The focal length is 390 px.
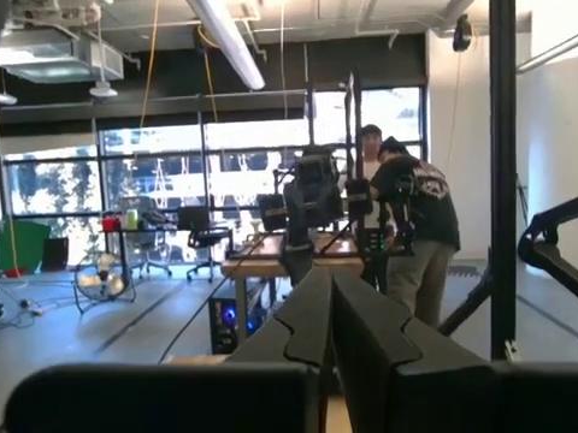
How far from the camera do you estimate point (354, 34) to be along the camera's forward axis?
4.560m

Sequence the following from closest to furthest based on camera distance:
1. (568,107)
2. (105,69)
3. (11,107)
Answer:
1. (568,107)
2. (105,69)
3. (11,107)

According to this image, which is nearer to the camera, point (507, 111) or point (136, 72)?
point (507, 111)

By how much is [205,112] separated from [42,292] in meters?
2.857

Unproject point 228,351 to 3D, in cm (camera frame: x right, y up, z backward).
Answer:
(-41.4, -92.2, -264.9)

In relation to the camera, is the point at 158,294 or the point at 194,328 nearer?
the point at 194,328

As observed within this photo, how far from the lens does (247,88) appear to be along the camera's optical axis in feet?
15.752

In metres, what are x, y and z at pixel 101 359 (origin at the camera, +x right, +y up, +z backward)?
(-1.444, -1.100, -2.999)

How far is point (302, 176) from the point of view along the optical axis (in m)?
0.656

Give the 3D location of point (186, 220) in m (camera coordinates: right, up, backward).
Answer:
(-1.176, -0.049, -4.477)

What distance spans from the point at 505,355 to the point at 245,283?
5.092 feet

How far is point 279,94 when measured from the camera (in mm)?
4787

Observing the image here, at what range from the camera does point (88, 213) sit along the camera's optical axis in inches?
197.04

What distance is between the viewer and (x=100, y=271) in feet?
14.053

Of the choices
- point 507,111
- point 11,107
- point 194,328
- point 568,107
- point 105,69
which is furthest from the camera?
point 11,107

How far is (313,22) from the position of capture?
13.860 feet

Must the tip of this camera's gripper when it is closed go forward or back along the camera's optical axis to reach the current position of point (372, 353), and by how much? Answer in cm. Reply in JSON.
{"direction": "back", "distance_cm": 4.2}

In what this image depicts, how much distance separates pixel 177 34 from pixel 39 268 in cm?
331.3

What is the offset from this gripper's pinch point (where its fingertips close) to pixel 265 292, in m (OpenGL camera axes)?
(-0.208, -0.617, -3.146)

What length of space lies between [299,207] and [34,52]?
4.648 meters

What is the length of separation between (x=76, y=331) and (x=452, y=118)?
446.9 centimetres

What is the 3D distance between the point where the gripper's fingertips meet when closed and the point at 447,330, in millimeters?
761

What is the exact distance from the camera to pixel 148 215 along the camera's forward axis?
4.549 m

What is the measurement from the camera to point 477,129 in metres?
4.385

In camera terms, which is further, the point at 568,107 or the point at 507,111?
the point at 568,107

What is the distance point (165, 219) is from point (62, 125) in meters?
1.925

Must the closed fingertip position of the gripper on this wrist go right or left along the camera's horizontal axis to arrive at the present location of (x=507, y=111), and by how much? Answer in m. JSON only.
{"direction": "right", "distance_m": 0.395}
